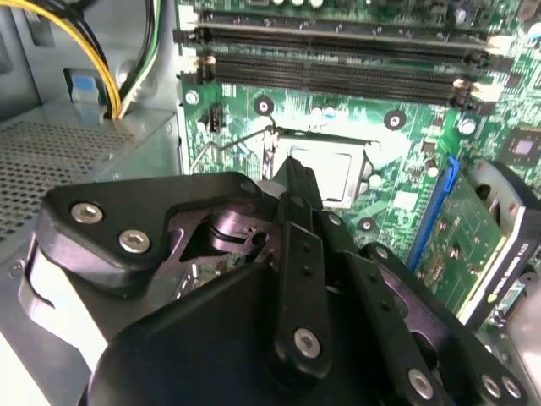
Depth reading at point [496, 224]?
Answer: Around 14.4 centimeters.
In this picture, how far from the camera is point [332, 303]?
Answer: Around 9.0 centimeters.
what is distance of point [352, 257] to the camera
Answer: Around 10.1 centimeters.
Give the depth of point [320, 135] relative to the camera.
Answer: Around 20.2 centimeters.
